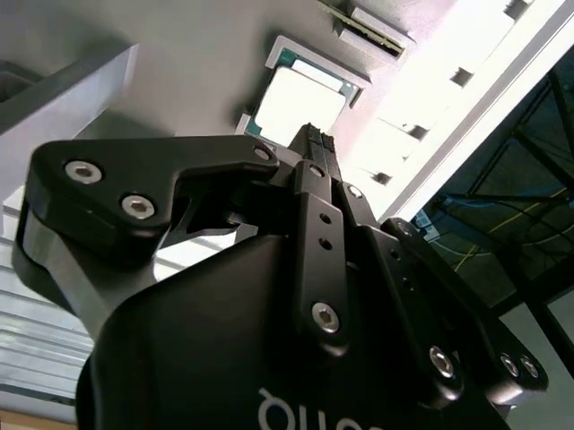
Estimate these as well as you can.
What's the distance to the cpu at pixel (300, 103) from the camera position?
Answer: Approx. 197 mm.
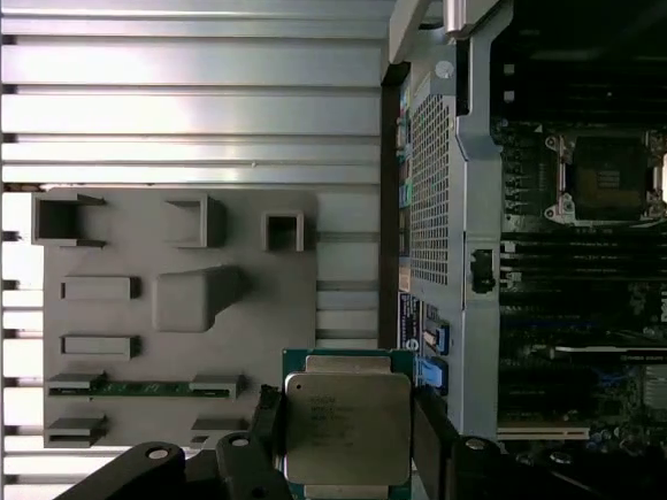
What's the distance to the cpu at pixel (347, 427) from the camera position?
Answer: Approx. 152 mm.
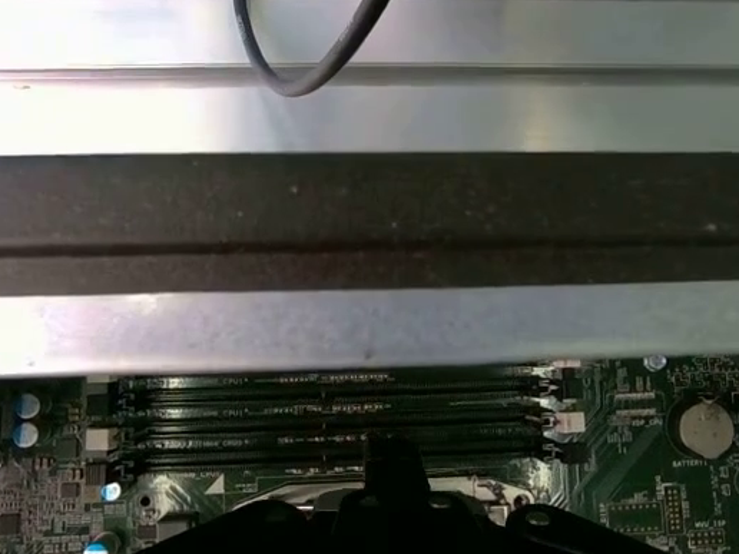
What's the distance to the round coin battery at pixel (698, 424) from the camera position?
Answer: Approx. 201 mm.
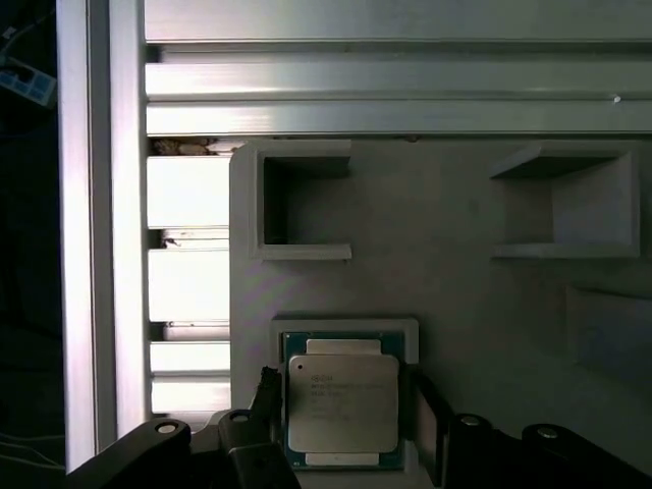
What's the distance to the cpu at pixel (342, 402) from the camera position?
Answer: Approx. 153 mm.
